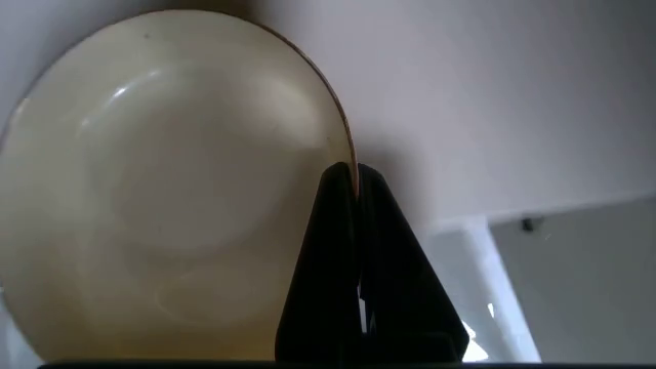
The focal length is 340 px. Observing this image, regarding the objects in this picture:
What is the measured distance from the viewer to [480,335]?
1.791 ft

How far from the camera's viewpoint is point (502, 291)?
0.54 m

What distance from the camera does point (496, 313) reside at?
1.782 feet

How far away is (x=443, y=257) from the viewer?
55.5 cm

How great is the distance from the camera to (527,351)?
1.764 feet

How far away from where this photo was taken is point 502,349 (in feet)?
1.78

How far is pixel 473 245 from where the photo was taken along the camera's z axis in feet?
1.80
